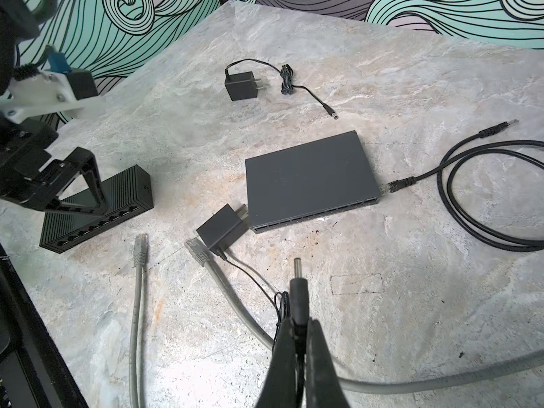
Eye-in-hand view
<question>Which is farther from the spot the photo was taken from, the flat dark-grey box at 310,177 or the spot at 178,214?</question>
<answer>the spot at 178,214</answer>
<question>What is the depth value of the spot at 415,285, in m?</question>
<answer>around 0.222 meters</answer>
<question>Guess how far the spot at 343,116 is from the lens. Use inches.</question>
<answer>around 14.0 inches</answer>
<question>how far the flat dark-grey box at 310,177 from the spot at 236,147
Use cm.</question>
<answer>around 15.1 centimeters</answer>
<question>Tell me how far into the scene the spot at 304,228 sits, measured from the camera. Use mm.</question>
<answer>around 287 millimeters</answer>
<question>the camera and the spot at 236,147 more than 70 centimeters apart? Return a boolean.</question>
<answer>false</answer>
